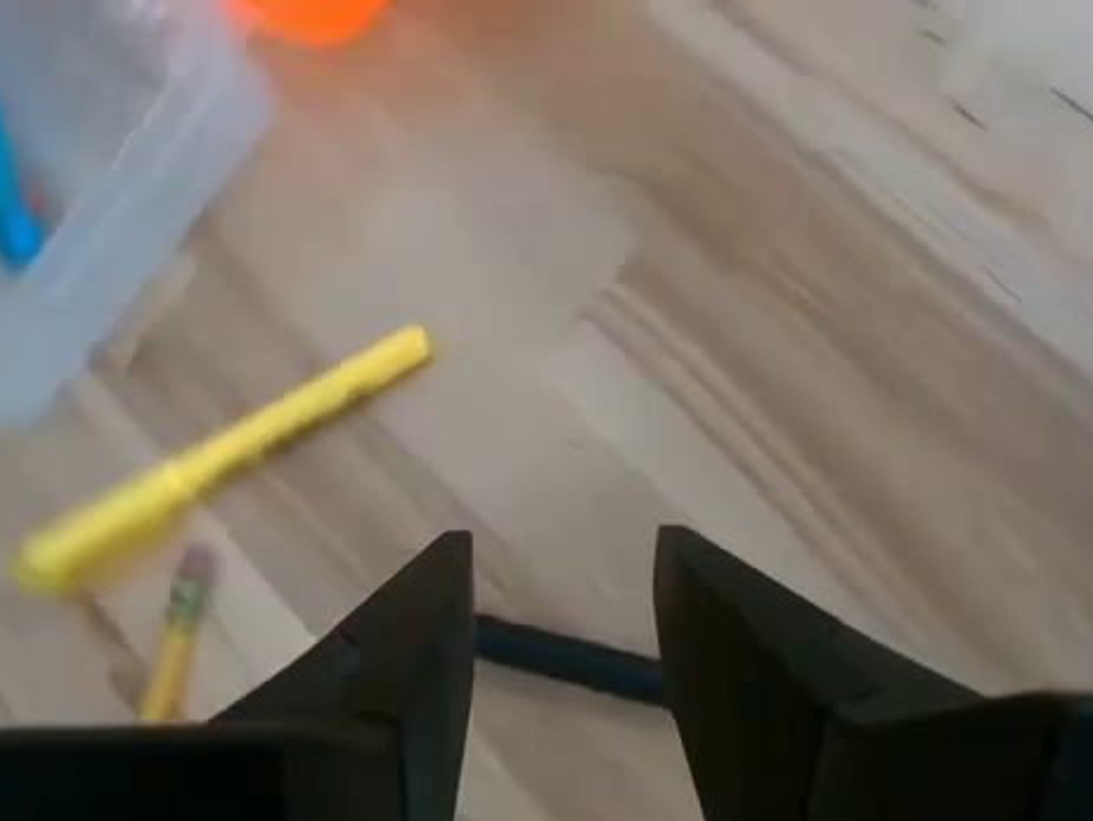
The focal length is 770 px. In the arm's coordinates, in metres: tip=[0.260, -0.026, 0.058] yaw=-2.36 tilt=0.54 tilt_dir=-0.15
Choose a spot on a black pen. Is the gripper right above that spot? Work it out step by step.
Black pen: pixel (573, 668)
Where the gripper would land: (634, 528)
Offset right in the picture ≈ -0.013 m
Offset up in the picture ≈ -0.031 m
Picture right, in the arm's axes = (cos(yaw), sin(yaw)) = (cos(-2.36), sin(-2.36)) = (-0.710, -0.704)
Picture up, in the arm's axes = (-sin(yaw), cos(yaw)) = (0.704, -0.710)
Move = offset right · picture right + offset up · picture up = -0.013 · (-0.710, -0.704) + (-0.031) · (0.704, -0.710) = (-0.013, 0.031) m
New position = tip + move = (0.260, -0.026) + (-0.013, 0.031) = (0.247, 0.005) m
Distance to move = √((-0.013)² + 0.031²) = 0.034 m
Lined up (within 0.02 m)? 0.034 ≥ 0.02, so no
